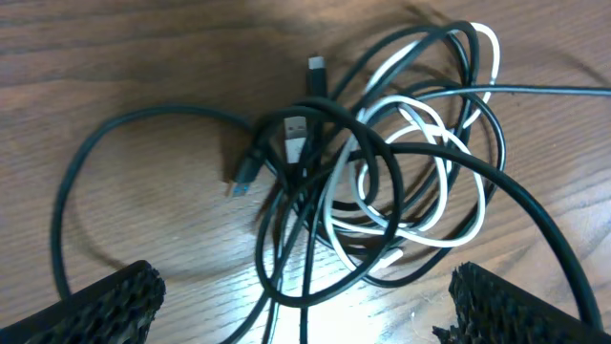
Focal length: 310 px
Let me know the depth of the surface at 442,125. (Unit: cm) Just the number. 18.6
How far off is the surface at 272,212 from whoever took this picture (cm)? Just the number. 17.7
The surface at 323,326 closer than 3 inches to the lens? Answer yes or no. no
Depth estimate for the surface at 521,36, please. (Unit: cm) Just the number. 20.8
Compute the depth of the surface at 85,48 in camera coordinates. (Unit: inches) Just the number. 6.2
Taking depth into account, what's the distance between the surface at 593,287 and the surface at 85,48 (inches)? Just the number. 14.6
